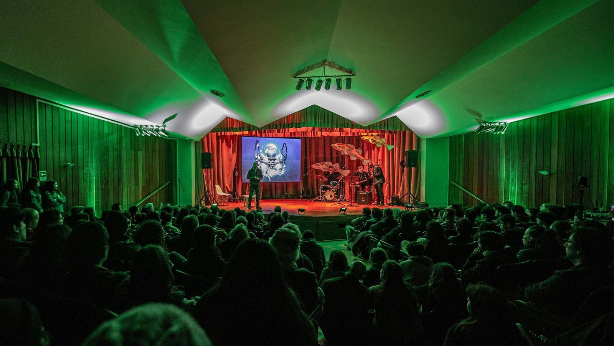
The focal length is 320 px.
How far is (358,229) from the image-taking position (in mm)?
6344

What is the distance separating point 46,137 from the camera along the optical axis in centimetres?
605

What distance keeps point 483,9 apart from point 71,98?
6.26 metres

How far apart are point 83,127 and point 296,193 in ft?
28.4

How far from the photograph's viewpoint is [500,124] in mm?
7672

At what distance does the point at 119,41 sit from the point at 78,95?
159cm

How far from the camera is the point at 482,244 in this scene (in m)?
2.58

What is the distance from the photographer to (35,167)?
5684mm

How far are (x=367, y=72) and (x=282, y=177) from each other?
23.6 ft

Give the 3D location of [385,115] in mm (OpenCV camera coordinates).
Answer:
(2240, -1645, 9102)

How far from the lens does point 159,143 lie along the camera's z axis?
10.3 m

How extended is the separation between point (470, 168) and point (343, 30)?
736cm

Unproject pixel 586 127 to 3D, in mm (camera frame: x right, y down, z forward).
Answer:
(5749, -936, 6535)

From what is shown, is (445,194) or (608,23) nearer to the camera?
(608,23)

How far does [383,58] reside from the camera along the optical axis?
206 inches

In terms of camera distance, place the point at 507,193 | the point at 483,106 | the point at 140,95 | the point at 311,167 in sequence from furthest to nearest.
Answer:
the point at 311,167 > the point at 507,193 > the point at 483,106 > the point at 140,95

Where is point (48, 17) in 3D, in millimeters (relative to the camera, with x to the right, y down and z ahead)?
(-2681, -1604, 3287)

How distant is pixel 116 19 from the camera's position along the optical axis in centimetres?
351

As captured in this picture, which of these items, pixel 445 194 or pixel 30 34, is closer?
pixel 30 34

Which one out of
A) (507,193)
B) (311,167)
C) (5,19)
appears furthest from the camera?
(311,167)

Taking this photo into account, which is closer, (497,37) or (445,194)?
(497,37)

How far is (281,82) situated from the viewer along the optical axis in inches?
252

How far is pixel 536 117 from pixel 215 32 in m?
7.89
